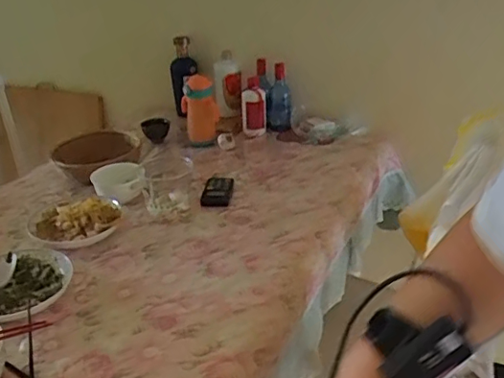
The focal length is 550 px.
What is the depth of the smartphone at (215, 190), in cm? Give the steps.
Edges: (202, 191), (233, 191)
Physical span parallel to the image plane ≈ 7.0 cm
Span in the image = 233 − 202 = 31 px
Depth = focal length × physical span / span in the image = 550 × 7.0 / 31 = 124.2 cm
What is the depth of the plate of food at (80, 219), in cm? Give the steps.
Edges: (29, 234), (122, 212)
Physical span parallel to the image plane ≈ 19.2 cm
Span in the image = √((122 − 29)² + (234 − 212)²) = 96 px
Depth = focal length × physical span / span in the image = 550 × 19.2 / 96 = 110.0 cm
